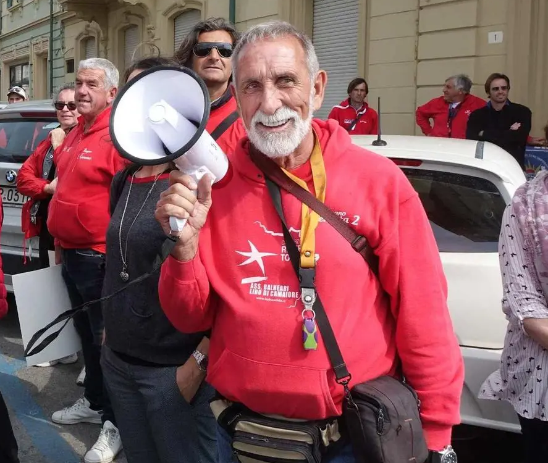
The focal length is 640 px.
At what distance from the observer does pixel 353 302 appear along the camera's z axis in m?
1.63

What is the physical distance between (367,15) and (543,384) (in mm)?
8817

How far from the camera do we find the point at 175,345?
7.31 ft

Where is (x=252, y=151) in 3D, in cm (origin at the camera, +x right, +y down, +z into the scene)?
(-6, -22, 178)

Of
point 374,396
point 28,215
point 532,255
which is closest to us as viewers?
point 374,396

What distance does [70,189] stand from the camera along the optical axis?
3457mm

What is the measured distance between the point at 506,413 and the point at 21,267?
13.0 feet

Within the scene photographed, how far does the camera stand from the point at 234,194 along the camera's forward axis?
1.73 meters

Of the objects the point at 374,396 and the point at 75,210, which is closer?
the point at 374,396

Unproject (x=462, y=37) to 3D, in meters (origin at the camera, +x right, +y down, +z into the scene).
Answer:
(2.58, -2.66, 8.72)

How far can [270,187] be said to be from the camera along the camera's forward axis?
1.69 m

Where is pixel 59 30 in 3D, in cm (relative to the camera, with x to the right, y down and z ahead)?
(-705, -661, 2095)

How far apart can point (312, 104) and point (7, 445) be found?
1.84 meters

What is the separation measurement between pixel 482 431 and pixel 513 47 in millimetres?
6143

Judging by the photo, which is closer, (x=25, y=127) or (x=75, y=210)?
(x=75, y=210)

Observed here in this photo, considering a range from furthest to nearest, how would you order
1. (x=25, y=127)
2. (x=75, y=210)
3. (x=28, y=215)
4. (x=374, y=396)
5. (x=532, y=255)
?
(x=25, y=127), (x=28, y=215), (x=75, y=210), (x=532, y=255), (x=374, y=396)

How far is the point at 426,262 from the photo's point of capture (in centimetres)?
165

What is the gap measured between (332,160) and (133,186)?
2.87ft

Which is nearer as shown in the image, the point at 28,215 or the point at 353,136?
the point at 353,136

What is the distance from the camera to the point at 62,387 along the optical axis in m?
4.49

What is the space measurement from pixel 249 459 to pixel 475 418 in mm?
1643

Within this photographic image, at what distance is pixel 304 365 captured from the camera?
1619 millimetres

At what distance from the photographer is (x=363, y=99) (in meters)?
8.68
